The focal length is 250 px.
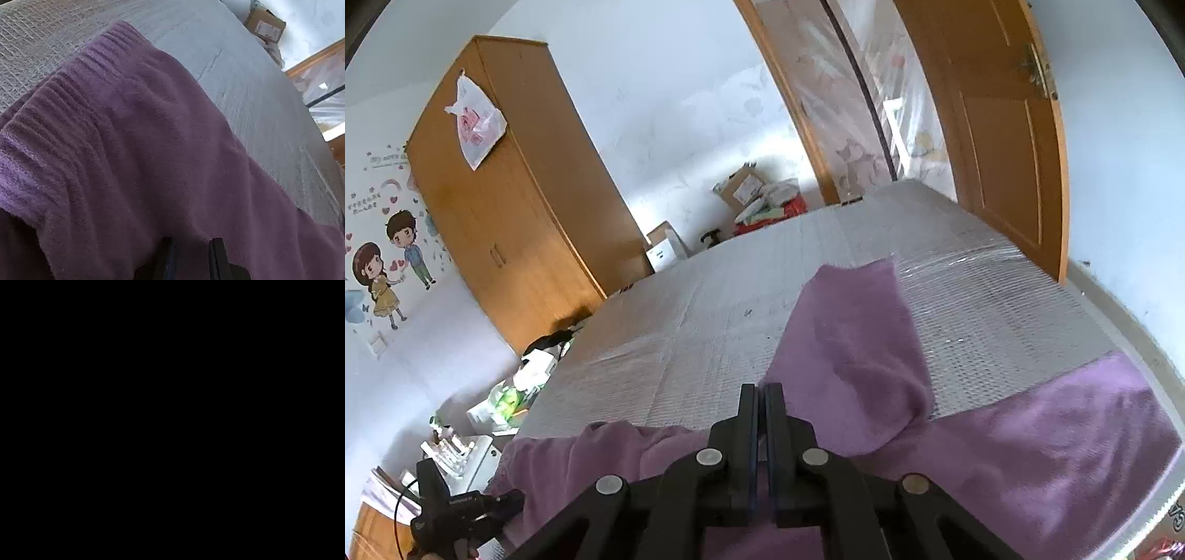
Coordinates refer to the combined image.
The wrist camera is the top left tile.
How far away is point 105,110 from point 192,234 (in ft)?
0.21

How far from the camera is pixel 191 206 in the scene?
0.352 ft

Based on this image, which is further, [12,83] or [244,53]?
[244,53]

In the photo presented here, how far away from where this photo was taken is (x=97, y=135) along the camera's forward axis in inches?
3.89

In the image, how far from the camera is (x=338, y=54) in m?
1.45

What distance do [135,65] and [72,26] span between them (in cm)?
7.1

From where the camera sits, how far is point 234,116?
24.9cm

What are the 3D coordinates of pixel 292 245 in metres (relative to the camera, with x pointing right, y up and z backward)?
(0.089, -0.077, -0.161)

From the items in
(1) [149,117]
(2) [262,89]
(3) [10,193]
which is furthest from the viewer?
(2) [262,89]

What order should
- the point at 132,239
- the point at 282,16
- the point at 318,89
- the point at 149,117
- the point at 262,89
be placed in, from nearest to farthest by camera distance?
the point at 132,239, the point at 149,117, the point at 262,89, the point at 282,16, the point at 318,89

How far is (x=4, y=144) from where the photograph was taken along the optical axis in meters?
0.07

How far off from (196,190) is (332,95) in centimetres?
201.0

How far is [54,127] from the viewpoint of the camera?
0.08m

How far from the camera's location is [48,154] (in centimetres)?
7.8

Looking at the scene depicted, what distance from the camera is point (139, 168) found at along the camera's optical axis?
4.09 inches

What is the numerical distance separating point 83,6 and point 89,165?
0.15 m

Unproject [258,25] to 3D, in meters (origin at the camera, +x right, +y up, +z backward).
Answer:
(0.430, 0.621, -1.178)

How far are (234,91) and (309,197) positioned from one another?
186mm

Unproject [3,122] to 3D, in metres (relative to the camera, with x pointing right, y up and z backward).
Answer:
(-0.071, 0.010, -0.089)

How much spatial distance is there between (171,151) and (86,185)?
0.04m

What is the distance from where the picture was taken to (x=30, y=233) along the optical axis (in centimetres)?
7.2

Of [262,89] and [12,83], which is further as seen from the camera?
[262,89]
